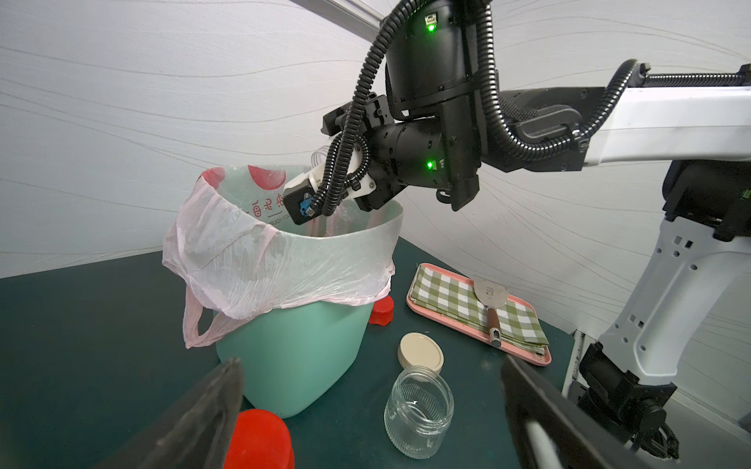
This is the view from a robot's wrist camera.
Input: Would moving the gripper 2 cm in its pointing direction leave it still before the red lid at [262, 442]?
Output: Yes
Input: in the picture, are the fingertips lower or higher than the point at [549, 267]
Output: Lower
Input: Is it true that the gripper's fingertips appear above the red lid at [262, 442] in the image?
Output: Yes
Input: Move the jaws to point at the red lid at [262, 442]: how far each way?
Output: Left 8.2 cm and down 13.7 cm
